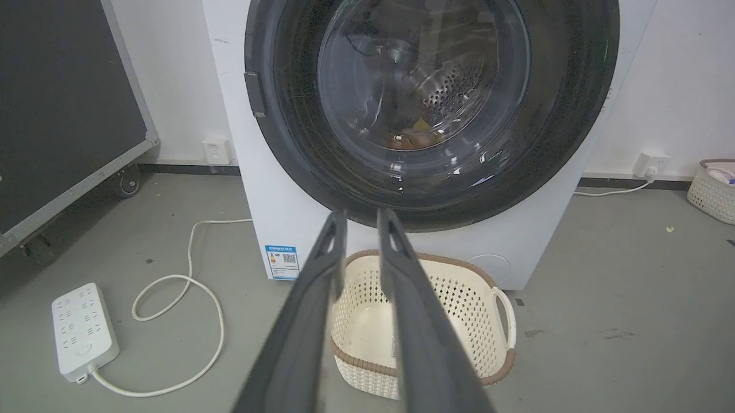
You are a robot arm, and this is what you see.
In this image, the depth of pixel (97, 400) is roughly 48.5 cm.
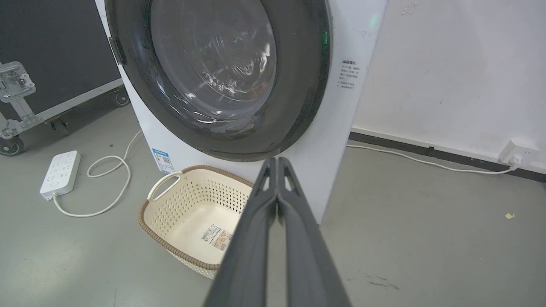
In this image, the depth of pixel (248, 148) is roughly 48.8 cm.
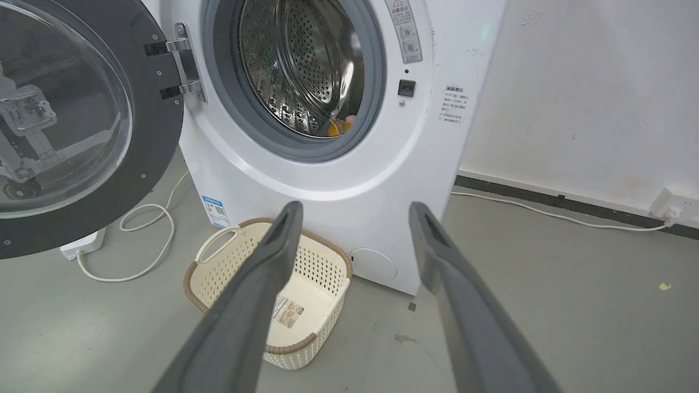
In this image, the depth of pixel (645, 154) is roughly 74.3 cm.
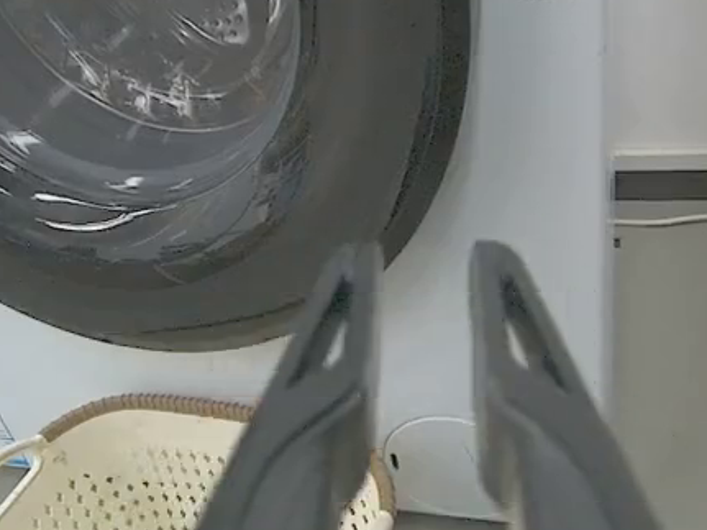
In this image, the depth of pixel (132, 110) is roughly 55.6 cm.
